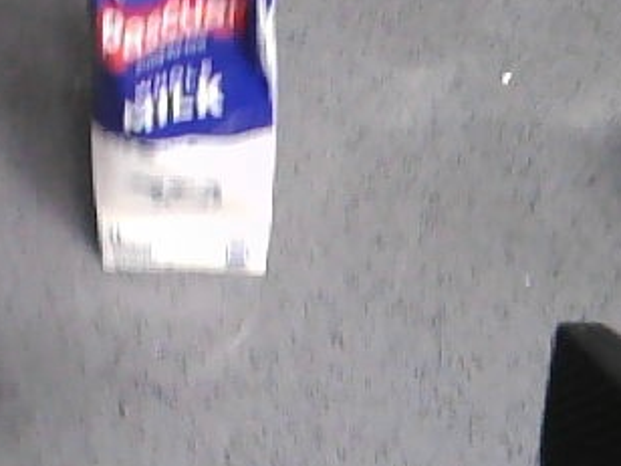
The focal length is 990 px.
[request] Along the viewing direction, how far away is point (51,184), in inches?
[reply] 18.5 inches
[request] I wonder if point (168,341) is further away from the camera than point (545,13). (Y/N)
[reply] N
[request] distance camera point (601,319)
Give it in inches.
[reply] 18.2 inches
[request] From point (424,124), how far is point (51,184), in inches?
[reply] 7.5 inches
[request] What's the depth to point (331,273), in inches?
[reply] 18.1 inches
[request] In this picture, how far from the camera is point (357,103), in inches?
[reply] 20.2 inches
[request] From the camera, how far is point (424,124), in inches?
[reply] 20.1 inches
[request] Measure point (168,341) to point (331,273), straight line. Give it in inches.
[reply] 3.2 inches
